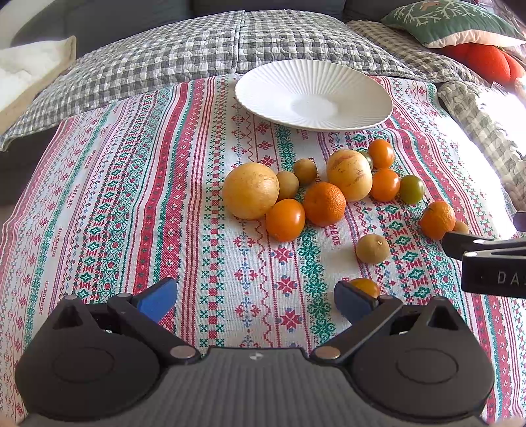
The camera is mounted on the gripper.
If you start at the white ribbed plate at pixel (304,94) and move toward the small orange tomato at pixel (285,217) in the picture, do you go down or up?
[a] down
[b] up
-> [a] down
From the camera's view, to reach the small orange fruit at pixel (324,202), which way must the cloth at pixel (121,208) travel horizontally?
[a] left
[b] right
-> [b] right
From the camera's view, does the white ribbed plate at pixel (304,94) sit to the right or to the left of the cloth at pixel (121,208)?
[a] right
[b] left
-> [a] right
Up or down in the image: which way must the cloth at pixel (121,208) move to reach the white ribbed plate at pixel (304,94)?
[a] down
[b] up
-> [b] up
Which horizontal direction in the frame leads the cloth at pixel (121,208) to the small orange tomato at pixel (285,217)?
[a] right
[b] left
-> [a] right
